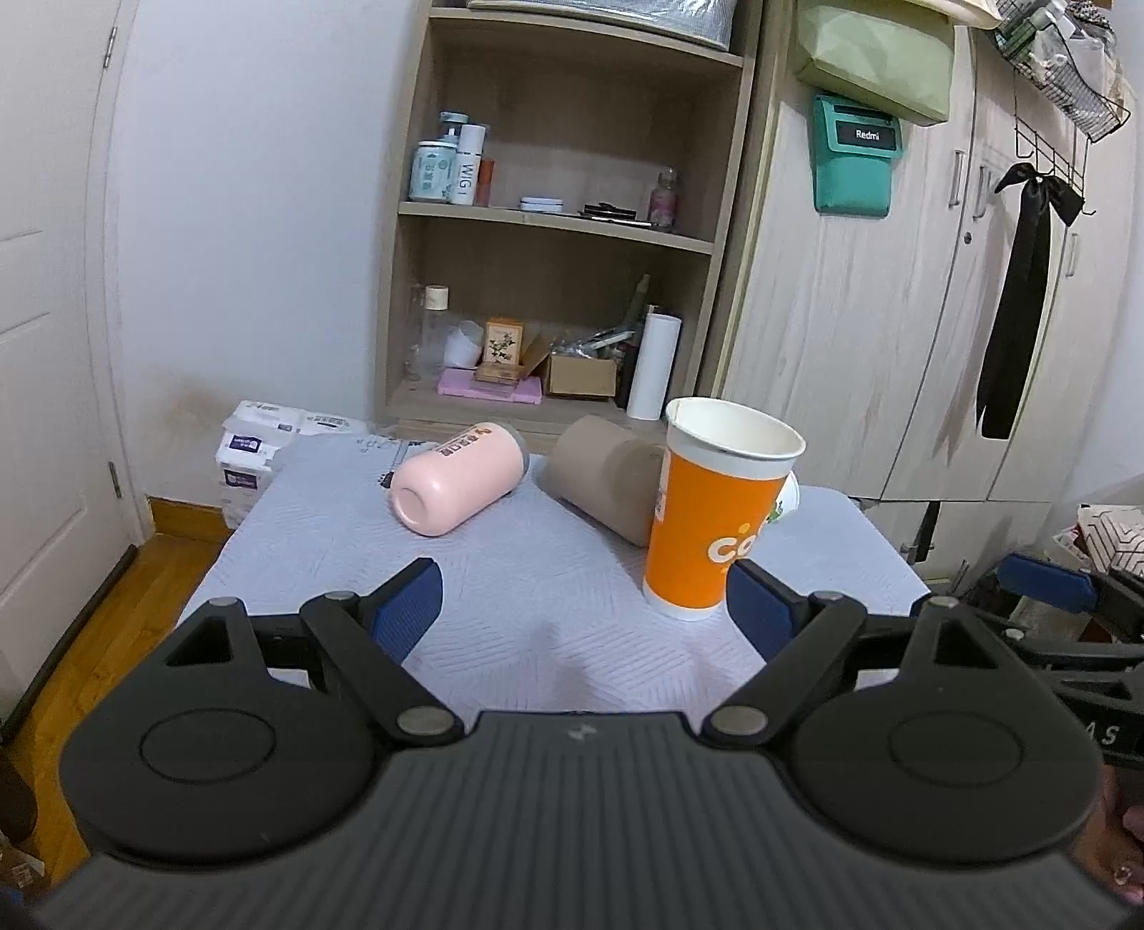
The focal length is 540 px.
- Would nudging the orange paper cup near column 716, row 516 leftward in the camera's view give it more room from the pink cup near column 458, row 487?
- no
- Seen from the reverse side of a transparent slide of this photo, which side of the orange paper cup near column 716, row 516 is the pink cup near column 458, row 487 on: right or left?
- right
